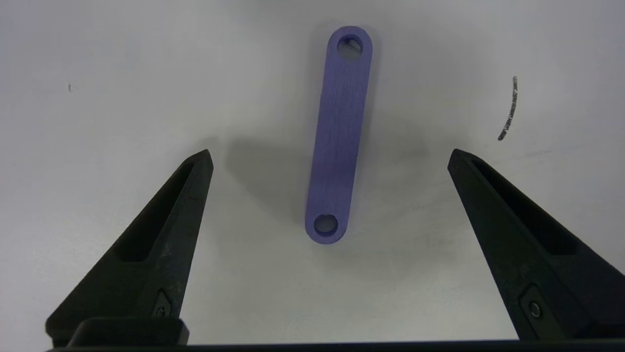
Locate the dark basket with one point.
No dark basket in view, so I can't say.

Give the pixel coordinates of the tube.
I can't see the tube here.

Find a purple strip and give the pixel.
column 340, row 137

